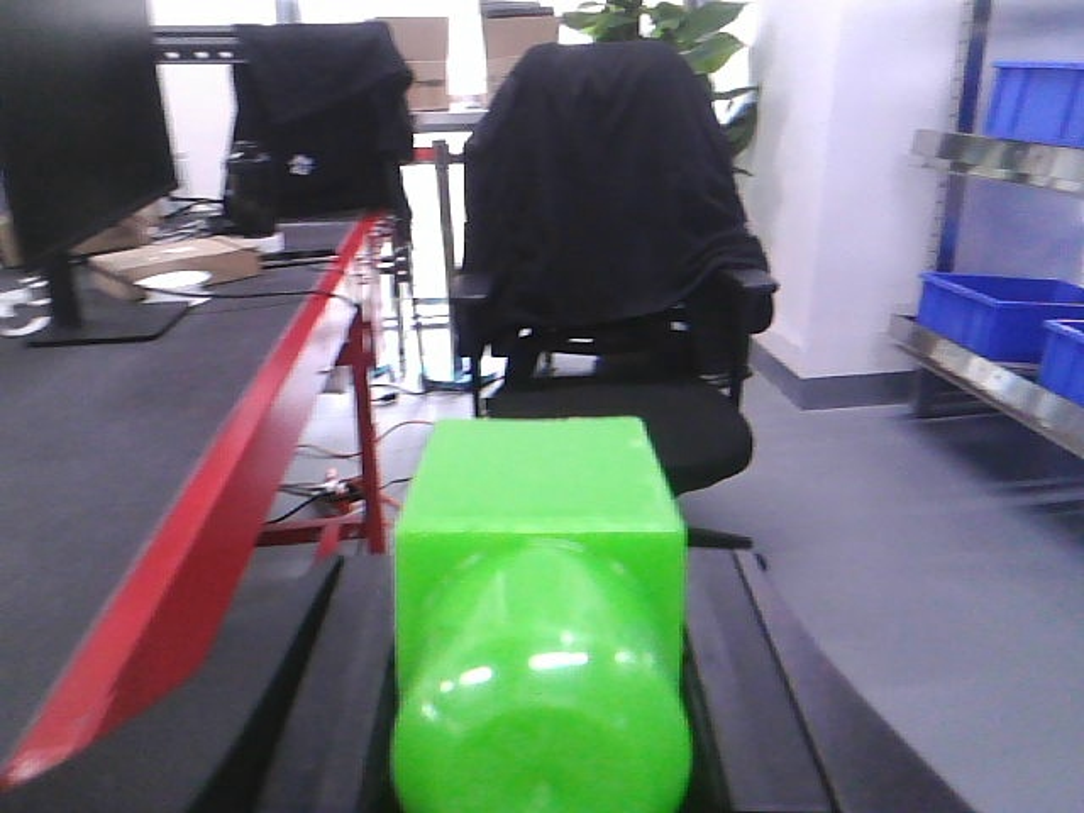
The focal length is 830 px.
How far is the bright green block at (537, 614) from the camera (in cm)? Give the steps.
True span ≈ 3.1 cm
Edge pixels: (395, 614), (686, 614)
Span in the image = 686 - 395 = 291 px
Depth = focal length · true span / span in the image = 830 · 3.1 / 291 = 8.8 cm
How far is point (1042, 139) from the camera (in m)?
1.809
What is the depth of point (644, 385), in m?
1.744
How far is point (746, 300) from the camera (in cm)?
161.0
